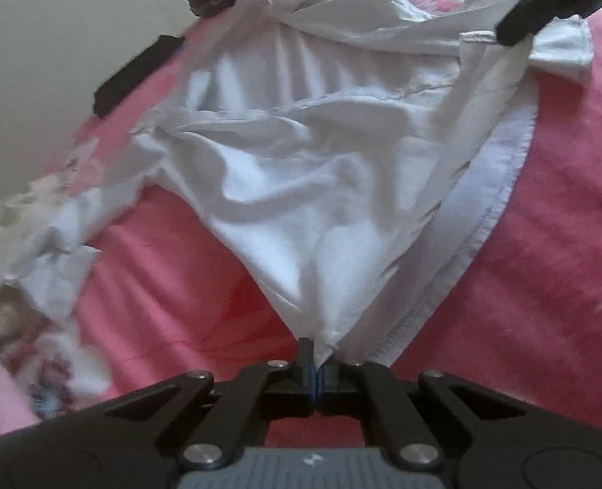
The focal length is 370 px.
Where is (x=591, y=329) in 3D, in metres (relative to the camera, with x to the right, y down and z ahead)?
(0.153, 0.043, 0.145)

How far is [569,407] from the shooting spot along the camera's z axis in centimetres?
13.3

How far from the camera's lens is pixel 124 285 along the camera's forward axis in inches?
13.75

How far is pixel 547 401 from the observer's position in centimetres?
14.2

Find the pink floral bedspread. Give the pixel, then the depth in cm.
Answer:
(578, 244), 17.0 cm

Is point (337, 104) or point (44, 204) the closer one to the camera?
point (337, 104)

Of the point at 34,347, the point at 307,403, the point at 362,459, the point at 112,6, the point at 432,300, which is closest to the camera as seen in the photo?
the point at 362,459

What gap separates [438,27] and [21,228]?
0.624 metres

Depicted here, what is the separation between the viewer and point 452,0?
382 mm

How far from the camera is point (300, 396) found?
0.092 m

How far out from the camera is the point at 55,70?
55.77 inches

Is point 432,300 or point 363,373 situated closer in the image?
point 363,373

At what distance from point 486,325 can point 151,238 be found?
0.327m

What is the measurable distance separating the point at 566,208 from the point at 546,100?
109mm

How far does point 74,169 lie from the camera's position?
0.712 meters

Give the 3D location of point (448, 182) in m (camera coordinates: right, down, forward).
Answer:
(0.075, -0.032, 0.174)

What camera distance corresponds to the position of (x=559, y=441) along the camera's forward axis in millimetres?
52

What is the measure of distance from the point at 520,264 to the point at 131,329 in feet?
1.045
